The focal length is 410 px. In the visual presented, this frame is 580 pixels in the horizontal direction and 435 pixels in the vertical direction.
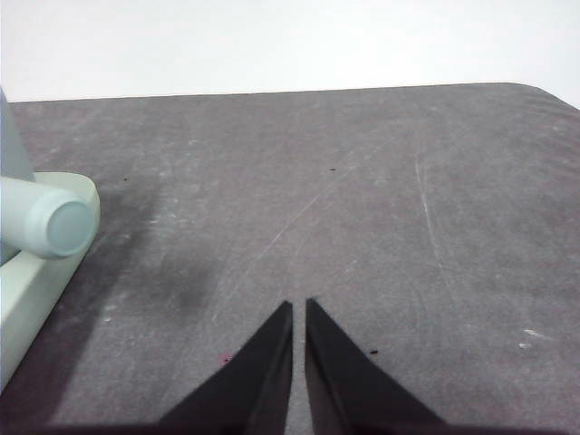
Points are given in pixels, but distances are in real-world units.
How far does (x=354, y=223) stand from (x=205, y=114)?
0.35 metres

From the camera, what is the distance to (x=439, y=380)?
237mm

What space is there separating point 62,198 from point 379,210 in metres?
0.28

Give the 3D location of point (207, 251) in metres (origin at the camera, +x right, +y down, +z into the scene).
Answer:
(-0.075, 0.029, 0.338)

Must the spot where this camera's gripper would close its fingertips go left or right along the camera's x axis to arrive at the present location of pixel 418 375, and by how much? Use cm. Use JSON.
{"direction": "right", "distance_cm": 6.9}

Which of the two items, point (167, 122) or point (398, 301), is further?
point (167, 122)

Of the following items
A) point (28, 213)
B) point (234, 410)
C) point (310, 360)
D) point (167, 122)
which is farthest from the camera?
point (167, 122)

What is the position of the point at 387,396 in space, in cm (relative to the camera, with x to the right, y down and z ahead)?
(1.6, 3.2, 7.3)

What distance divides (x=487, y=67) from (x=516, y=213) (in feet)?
1.40

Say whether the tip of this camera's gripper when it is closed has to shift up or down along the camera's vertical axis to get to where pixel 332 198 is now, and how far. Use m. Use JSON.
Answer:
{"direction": "up", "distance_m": 0.047}

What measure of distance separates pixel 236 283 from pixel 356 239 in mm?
109

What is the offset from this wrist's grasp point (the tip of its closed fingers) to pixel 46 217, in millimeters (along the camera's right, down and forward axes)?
(-105, -29, 47)

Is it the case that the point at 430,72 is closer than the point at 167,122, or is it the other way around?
the point at 167,122

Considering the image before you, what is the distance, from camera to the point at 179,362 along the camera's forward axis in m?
0.25

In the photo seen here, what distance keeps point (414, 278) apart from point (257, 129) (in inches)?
13.23

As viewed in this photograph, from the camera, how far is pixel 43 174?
328 mm

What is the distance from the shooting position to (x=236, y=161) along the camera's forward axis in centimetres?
47.8

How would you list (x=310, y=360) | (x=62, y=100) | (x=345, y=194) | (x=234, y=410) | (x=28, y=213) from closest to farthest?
(x=234, y=410)
(x=310, y=360)
(x=28, y=213)
(x=345, y=194)
(x=62, y=100)

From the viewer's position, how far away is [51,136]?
0.55 metres

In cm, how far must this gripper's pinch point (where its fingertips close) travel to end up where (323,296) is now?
17.3

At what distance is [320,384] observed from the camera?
9.2cm

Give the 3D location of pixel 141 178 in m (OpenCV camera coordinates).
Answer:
(-0.169, -0.041, 0.446)

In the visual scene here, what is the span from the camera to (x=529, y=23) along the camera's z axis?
0.67 metres

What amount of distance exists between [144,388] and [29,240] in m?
0.11

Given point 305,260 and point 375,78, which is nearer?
point 305,260

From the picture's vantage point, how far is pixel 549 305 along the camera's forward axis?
0.929 ft

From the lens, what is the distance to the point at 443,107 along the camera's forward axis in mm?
623
